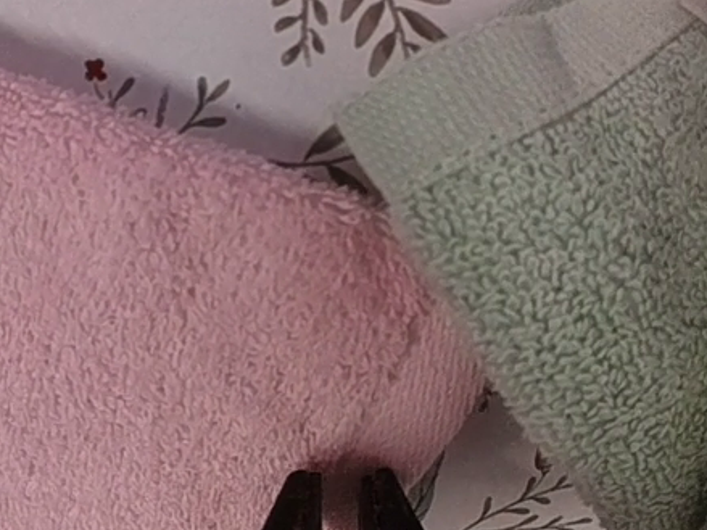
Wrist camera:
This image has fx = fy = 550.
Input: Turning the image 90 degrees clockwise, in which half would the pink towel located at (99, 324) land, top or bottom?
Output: top
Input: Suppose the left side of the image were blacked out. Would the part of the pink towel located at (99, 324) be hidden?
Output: yes
